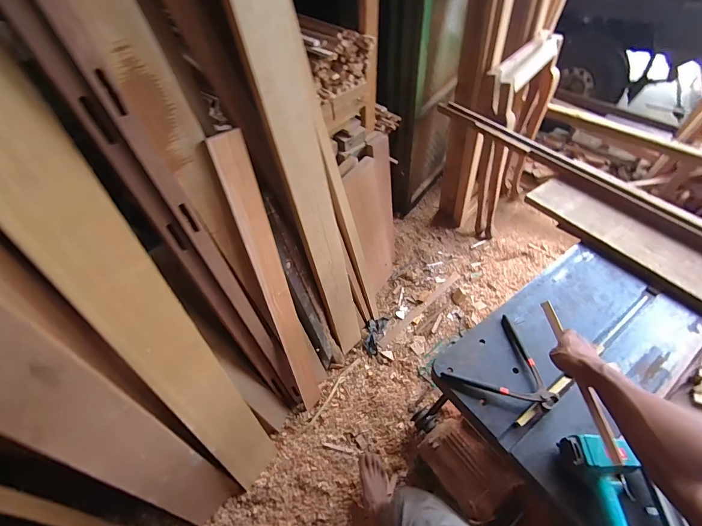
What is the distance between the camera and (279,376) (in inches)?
47.87

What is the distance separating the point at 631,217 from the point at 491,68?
2.986 ft

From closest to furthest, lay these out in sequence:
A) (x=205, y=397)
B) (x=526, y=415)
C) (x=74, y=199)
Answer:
(x=74, y=199), (x=526, y=415), (x=205, y=397)

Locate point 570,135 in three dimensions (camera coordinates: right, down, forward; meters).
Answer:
(1.480, -0.863, 2.379)

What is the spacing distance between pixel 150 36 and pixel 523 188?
2.28 metres

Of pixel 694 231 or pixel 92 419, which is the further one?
pixel 694 231

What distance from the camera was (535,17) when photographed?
5.662 feet

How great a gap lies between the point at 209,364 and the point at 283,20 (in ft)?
2.53

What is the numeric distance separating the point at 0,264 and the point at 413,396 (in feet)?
4.19

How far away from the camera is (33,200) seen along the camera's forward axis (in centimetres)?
55.1

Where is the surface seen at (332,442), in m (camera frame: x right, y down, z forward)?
(-0.070, 0.659, 1.293)

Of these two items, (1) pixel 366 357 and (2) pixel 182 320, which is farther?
(1) pixel 366 357

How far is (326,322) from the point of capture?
1293 millimetres

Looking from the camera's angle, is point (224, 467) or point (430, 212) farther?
point (430, 212)

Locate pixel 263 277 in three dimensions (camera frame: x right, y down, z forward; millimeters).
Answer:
(-232, 39, 933)

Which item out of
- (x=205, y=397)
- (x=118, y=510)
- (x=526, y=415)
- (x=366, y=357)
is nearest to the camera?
(x=526, y=415)

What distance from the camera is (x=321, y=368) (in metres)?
1.38

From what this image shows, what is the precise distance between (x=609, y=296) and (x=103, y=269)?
44.32 inches

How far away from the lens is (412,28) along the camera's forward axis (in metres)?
1.43

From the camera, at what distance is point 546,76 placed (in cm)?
181.9

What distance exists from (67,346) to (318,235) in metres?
0.61

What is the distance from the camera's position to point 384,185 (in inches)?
58.80

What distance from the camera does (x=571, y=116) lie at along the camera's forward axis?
82.98 inches
